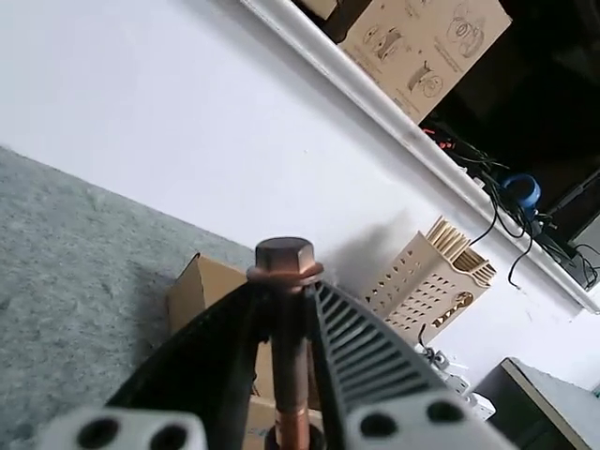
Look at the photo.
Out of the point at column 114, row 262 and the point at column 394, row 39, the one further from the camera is the point at column 394, row 39.
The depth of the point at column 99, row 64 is 39 centimetres.
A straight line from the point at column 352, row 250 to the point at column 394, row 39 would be 30 centimetres long.
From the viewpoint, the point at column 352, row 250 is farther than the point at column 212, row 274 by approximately 28 centimetres.
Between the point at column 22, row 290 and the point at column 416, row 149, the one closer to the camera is the point at column 22, row 290.
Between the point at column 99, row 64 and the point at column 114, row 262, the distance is 18 centimetres.
